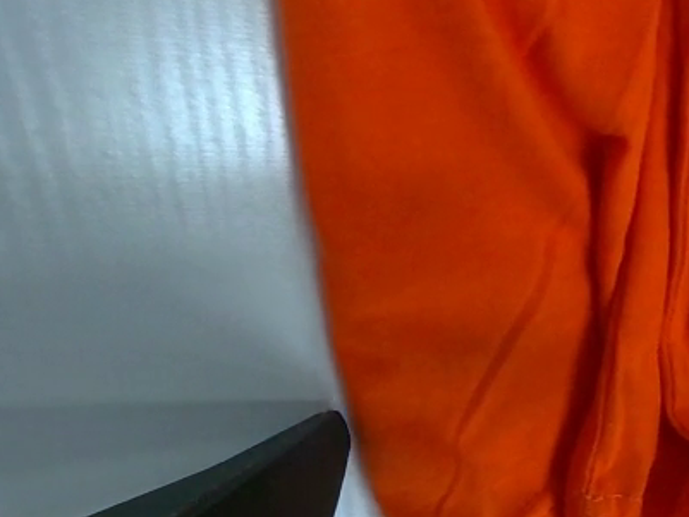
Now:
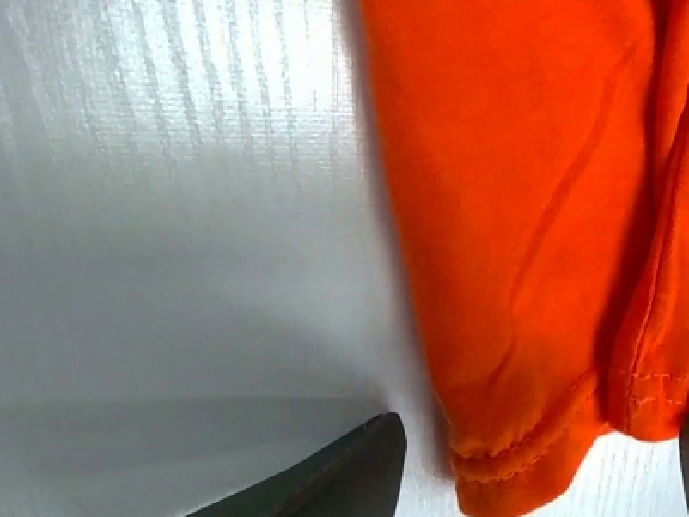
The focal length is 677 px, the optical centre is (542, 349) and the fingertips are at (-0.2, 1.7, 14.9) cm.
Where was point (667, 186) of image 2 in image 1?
[610, 326]
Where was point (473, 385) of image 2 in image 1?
[420, 514]
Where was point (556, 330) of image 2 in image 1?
[505, 459]
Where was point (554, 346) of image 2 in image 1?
[503, 474]
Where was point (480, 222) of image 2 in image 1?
[424, 371]
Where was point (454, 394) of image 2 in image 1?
out of view
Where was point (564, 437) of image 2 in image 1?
out of view
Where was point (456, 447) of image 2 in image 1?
out of view
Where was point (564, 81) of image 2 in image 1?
[506, 247]
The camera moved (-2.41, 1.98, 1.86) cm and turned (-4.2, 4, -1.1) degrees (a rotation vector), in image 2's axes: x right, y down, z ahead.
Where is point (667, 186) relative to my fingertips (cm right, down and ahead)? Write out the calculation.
Match in image 1: (610, 326)
Lens distortion: small
With the camera's turn undone = (610, 326) rotated by (4.2, -4, 1.1) degrees = (564, 277)
Disparity in x = 564 - 667 = -103 px
Pixels from centre = 564 - 542 = 22 px
Depth = (focal length · move right - pixels from centre · move ahead) / disparity = (677 · (-2.41) - 22 · 1.86) / (-103) = (-1631.57 - 40.92) / (-103) = -1672.49 / (-103) = 16.2 cm
Right of the camera = (x - centre x) · depth / focal length = (667 - 542) · 16.2 / 677 = 3.0 cm
Down from the camera = (y - centre y) · depth / focal length = (186 - 349) · 16.2 / 677 = -3.9 cm
Offset = (right, down, depth) - fingertips = (3.0, -3.9, 16.2) - (-0.2, 1.7, 14.9) = (3.2, -5.6, 1.3) cm
Between the fingers? no
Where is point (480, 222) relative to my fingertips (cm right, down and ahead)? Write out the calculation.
Match in image 1: (424, 371)
Lens distortion: small
With the camera's turn undone = (424, 371) rotated by (4.2, -4, 1.1) degrees = (375, 319)
Disparity in x = 375 - 480 = -105 px
Pixels from centre = 375 - 542 = -167 px
Depth = (focal length · move right - pixels from centre · move ahead) / disparity = (677 · (-2.41) - (-167) · 1.86) / (-105) = (-1631.57 - (-310.62)) / (-105) = -1320.95 / (-105) = 12.6 cm
Right of the camera = (x - centre x) · depth / focal length = (480 - 542) · 12.6 / 677 = -1.2 cm
Down from the camera = (y - centre y) · depth / focal length = (222 - 349) · 12.6 / 677 = -2.4 cm
Offset = (right, down, depth) - fingertips = (-1.2, -2.4, 12.6) - (-0.2, 1.7, 14.9) = (-1.0, -4.1, -2.3) cm
Between the fingers? no
